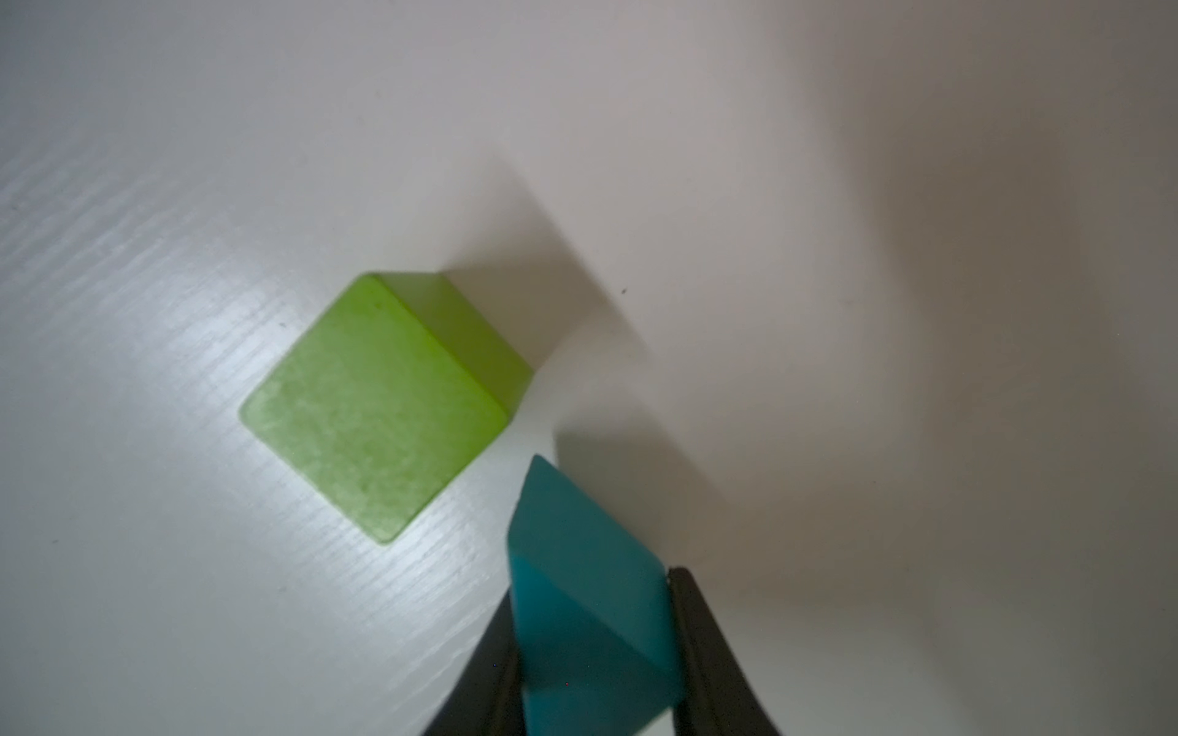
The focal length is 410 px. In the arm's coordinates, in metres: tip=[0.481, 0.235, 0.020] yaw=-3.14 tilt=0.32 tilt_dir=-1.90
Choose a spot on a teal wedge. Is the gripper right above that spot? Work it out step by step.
Teal wedge: pixel (586, 574)
Where the gripper would land: (595, 598)
Error right in the image ≈ -0.004 m
Error up in the image ≈ 0.019 m
Image right, in the arm's axes = (cos(yaw), sin(yaw)) = (cos(-3.14), sin(-3.14)) = (-1.000, -0.002)
Image up, in the arm's axes = (-sin(yaw), cos(yaw)) = (0.002, -1.000)
Move = error right · image right + error up · image up = -0.004 · (-1.000, -0.002) + 0.019 · (0.002, -1.000) = (0.004, -0.019) m
New position = tip + move = (0.481, 0.235) + (0.004, -0.019) = (0.485, 0.216) m
Distance to move = √(0.004² + (-0.019)²) = 0.019 m
Lined up (within 0.02 m)? 0.019 < 0.02, so yes
